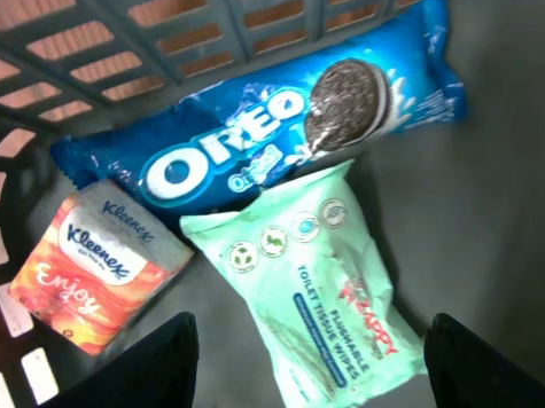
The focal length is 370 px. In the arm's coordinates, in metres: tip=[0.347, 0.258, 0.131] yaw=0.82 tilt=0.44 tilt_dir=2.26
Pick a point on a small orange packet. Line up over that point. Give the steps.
Small orange packet: pixel (107, 257)
Where the gripper would land: (298, 271)
Error right in the picture ≈ -0.080 m
Error up in the picture ≈ 0.009 m
Picture right, in the arm's axes = (cos(yaw), sin(yaw)) = (cos(0.82), sin(0.82)) = (0.682, 0.731)
Picture up, in the arm's axes = (-sin(yaw), cos(yaw)) = (-0.731, 0.682)
Move = error right * picture right + error up * picture up = -0.080 * (0.682, 0.731) + 0.009 * (-0.731, 0.682) = (-0.061, -0.052) m
Target = tip + move = (0.347, 0.258) + (-0.061, -0.052) = (0.286, 0.206) m
Length of the move = sqrt((-0.061)^2 + (-0.052)^2) = 0.080 m
Already lined up (within 0.02 m)? 0.080 >= 0.02, so no
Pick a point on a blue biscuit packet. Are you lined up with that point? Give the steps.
Blue biscuit packet: pixel (374, 86)
Where the gripper would land: (298, 271)
Error right in the picture ≈ 0.036 m
Error up in the picture ≈ 0.087 m
Picture right, in the arm's axes = (cos(yaw), sin(yaw)) = (cos(0.82), sin(0.82)) = (0.682, 0.731)
Picture up, in the arm's axes = (-sin(yaw), cos(yaw)) = (-0.731, 0.682)
Move = error right * picture right + error up * picture up = 0.036 * (0.682, 0.731) + 0.087 * (-0.731, 0.682) = (-0.039, 0.086) m
Target = tip + move = (0.347, 0.258) + (-0.039, 0.086) = (0.308, 0.344) m
Length of the move = sqrt((-0.039)^2 + 0.086^2) = 0.094 m
Lined up (within 0.02 m)? 0.094 >= 0.02, so no
